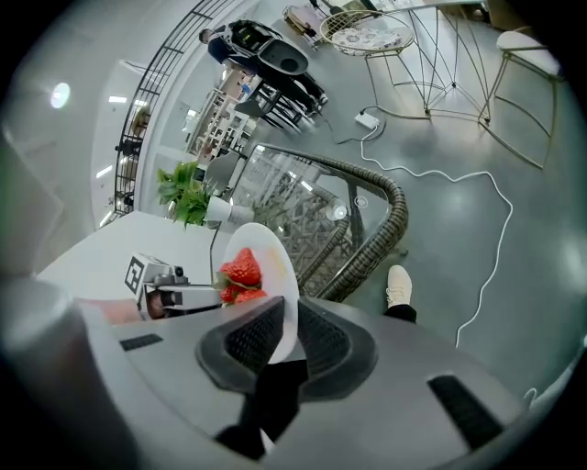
The surface at (261, 274): less than 200 mm from camera? (Y/N) Y.
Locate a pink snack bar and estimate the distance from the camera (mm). Can't see any pink snack bar.
Assess if the surface at (193, 141) is at a larger distance from the camera than the surface at (240, 201). (Y/N) Y.
Tell me how far into the scene the plate sits, measured from the camera. 122 mm.
